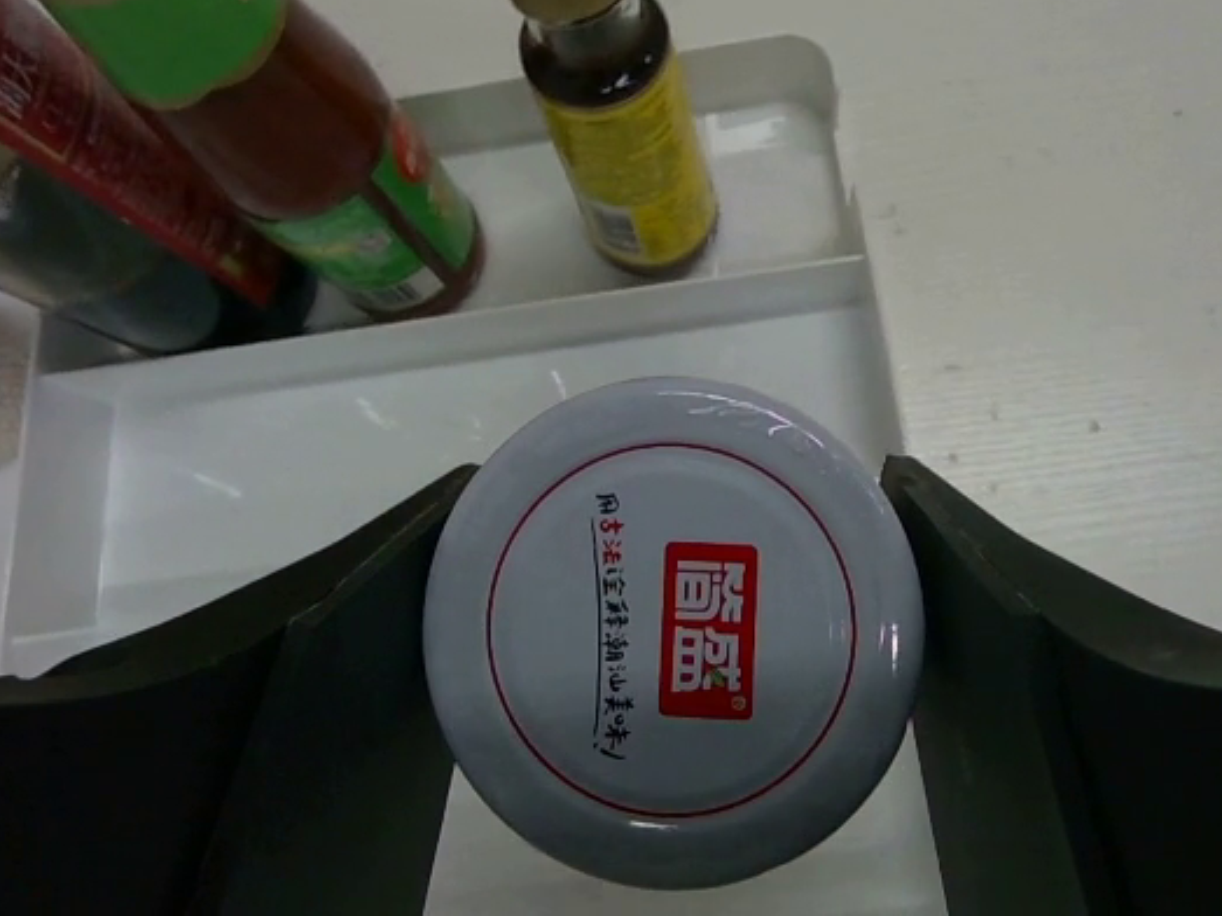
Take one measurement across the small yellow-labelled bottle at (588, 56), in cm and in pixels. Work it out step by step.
Actual size: about 3.5 cm
Edge pixels: (529, 76), (669, 30)
Size in pixels = sqrt((669 - 529)^2 + (76 - 30)^2) = 147 px
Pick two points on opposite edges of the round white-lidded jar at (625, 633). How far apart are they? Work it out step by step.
Actual size: about 5.6 cm
Edge pixels: (424, 633), (921, 633)
Size in pixels = 921 - 424 = 497 px
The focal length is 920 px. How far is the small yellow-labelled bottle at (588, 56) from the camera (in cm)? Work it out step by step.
Distance = focal length * actual size / size in pixels = 920 * 3.5 / 147 = 21.9 cm
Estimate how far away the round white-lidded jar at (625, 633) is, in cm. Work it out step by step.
Distance = focal length * actual size / size in pixels = 920 * 5.6 / 497 = 10.4 cm
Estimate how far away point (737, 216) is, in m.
0.318
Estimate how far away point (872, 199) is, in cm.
31.7
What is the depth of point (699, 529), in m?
0.104
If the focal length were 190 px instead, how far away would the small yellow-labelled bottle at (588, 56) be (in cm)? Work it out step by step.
Distance = focal length * actual size / size in pixels = 190 * 3.5 / 147 = 4.5 cm
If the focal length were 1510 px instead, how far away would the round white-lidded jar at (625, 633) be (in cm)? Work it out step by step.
Distance = focal length * actual size / size in pixels = 1510 * 5.6 / 497 = 17.0 cm
